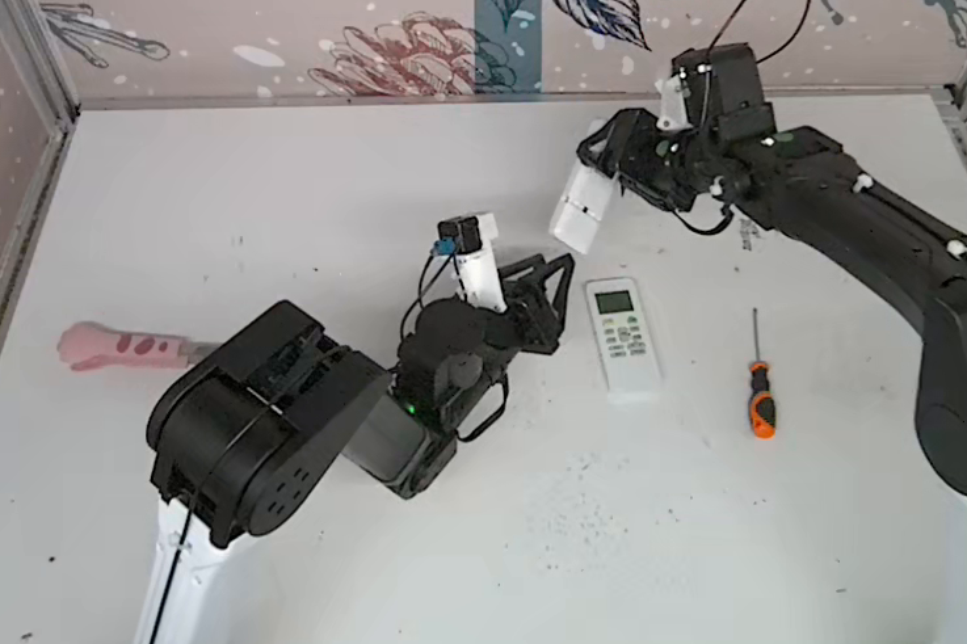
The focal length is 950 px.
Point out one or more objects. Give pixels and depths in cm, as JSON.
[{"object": "orange black screwdriver", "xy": [764, 411], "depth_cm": 94.6}]
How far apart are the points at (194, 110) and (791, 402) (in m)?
0.811
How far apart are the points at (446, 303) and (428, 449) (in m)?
0.117
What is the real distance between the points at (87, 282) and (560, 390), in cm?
53.8
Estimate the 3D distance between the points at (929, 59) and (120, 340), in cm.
103.8
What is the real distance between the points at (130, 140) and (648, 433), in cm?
75.4
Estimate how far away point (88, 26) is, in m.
1.193
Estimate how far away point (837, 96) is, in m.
1.273
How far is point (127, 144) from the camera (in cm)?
125.0
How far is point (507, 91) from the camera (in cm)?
127.6
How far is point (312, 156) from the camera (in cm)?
124.1
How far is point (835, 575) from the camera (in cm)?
85.8
